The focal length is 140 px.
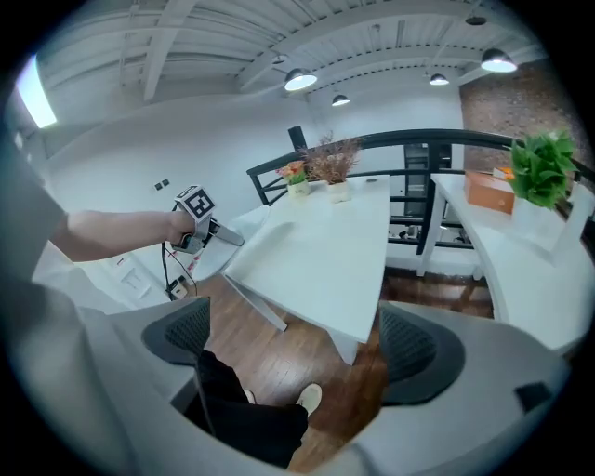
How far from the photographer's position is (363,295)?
0.785 feet

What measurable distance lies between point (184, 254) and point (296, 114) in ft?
16.11

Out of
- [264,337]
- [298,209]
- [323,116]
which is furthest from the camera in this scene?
[323,116]

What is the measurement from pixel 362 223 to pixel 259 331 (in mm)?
1121

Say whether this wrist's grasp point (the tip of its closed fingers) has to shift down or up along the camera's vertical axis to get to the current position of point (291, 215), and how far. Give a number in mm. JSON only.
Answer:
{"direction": "up", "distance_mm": 142}

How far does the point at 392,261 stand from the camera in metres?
1.06

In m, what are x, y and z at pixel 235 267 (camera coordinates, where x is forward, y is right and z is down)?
(0.443, -0.200, 0.108)

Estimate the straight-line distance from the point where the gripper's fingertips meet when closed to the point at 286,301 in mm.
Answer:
199

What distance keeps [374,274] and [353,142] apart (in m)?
0.49

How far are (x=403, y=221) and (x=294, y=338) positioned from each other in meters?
1.20

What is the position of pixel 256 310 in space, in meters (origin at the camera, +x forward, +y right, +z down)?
(1.173, -0.361, 0.690)

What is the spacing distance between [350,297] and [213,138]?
3.10m

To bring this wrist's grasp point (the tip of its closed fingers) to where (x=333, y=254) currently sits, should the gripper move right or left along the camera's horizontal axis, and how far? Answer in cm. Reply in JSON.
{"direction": "right", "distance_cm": 10.5}

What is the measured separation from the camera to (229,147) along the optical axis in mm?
2366

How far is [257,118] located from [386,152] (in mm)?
4895

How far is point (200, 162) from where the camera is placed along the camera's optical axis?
2004mm

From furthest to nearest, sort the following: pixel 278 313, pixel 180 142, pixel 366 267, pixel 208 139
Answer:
pixel 208 139 > pixel 180 142 > pixel 278 313 > pixel 366 267

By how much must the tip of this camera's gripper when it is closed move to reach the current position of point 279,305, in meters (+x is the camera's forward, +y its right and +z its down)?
(0.184, -0.029, 0.103)

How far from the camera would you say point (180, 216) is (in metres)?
0.26

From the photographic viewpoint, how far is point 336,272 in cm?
30.4

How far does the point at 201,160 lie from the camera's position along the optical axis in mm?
2005

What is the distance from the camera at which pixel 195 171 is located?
197.8 centimetres

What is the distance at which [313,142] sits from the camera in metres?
4.71

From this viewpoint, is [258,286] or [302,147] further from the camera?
[302,147]

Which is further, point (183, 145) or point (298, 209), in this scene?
point (183, 145)

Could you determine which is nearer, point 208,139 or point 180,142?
point 180,142

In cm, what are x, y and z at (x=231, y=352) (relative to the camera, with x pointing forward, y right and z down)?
(87.3, -51.0, 94.7)
